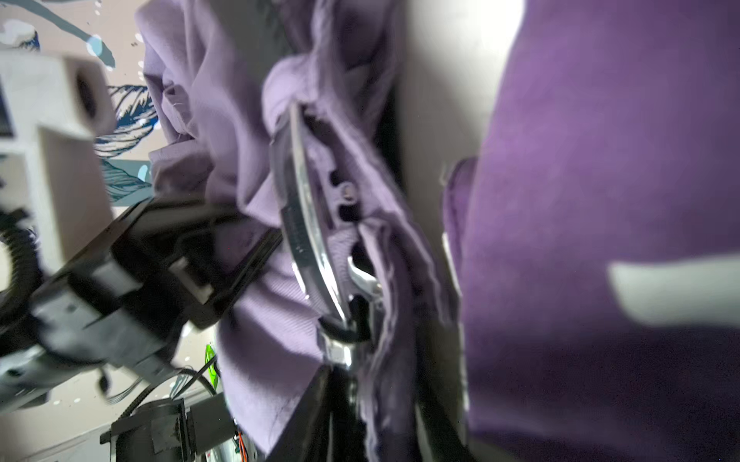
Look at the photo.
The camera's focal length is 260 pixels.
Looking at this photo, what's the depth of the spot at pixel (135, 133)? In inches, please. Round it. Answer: About 19 inches.
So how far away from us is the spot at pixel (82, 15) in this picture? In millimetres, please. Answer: About 405 millimetres.
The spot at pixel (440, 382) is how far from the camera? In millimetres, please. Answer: About 104 millimetres.
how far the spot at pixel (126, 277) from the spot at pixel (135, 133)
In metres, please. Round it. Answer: About 0.53 metres.
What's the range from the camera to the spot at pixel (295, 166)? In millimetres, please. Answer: About 81 millimetres.
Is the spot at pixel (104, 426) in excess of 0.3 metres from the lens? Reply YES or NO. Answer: YES.
